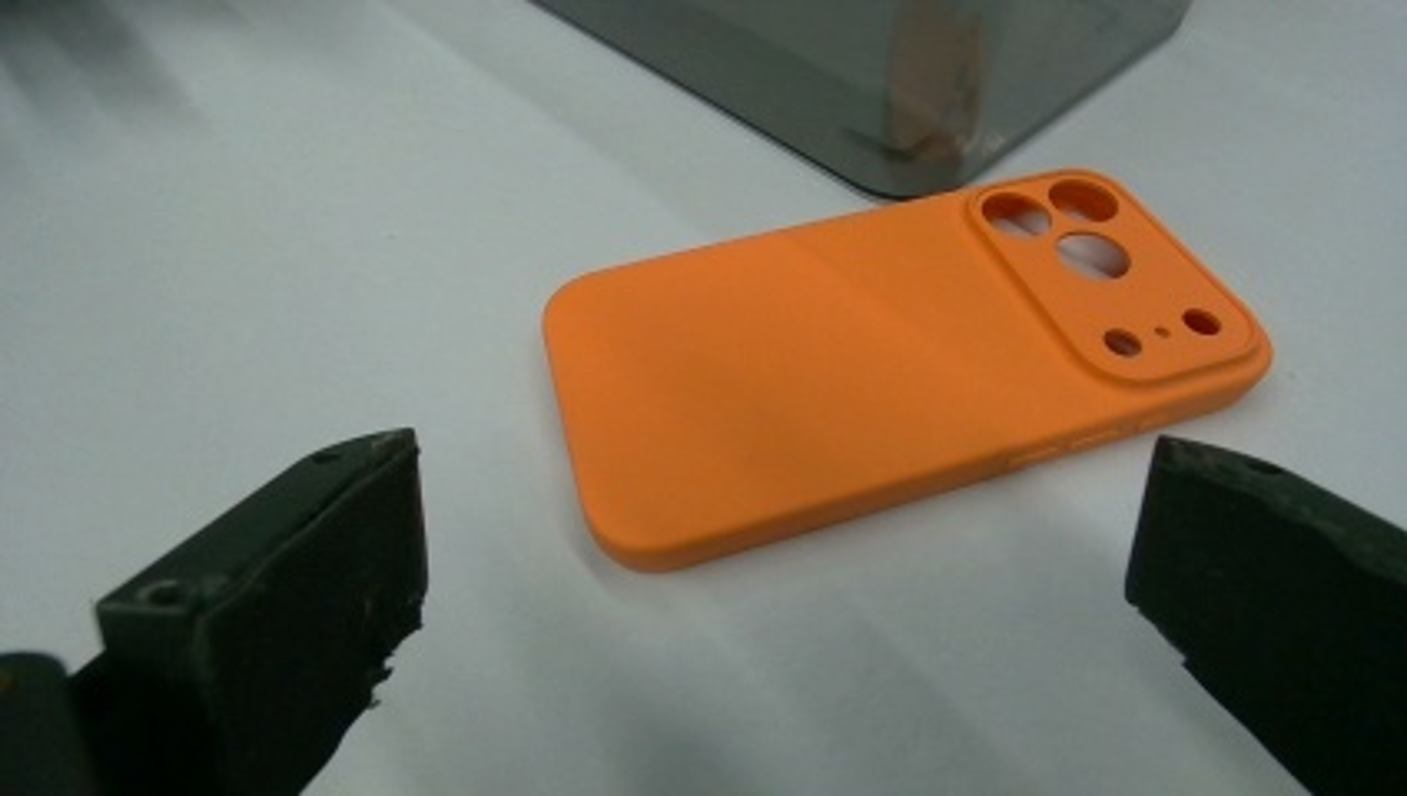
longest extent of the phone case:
0.148 metres
